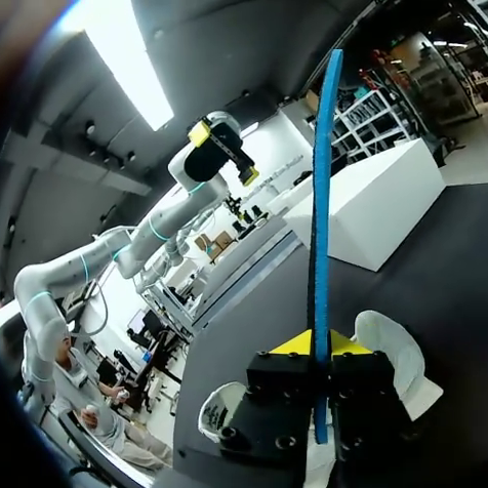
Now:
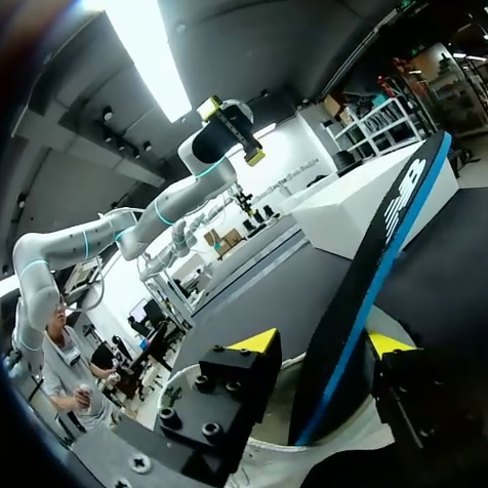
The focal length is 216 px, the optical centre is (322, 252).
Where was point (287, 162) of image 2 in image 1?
[272, 160]
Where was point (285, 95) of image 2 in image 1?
[266, 94]
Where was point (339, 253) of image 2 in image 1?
[335, 256]
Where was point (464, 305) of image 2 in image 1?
[456, 303]
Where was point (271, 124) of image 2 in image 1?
[253, 124]
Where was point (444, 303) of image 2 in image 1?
[437, 303]
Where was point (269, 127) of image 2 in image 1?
[251, 127]
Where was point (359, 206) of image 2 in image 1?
[352, 214]
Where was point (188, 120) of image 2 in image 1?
[170, 126]
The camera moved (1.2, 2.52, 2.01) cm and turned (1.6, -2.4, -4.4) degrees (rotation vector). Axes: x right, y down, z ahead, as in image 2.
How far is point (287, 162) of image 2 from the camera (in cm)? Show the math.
In image 1: (272, 160)
Lens distortion: too large to triangulate
Estimated depth: about 446.7 cm
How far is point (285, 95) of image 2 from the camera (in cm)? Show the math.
In image 1: (266, 94)
Lens distortion: too large to triangulate
Estimated depth: about 413.5 cm
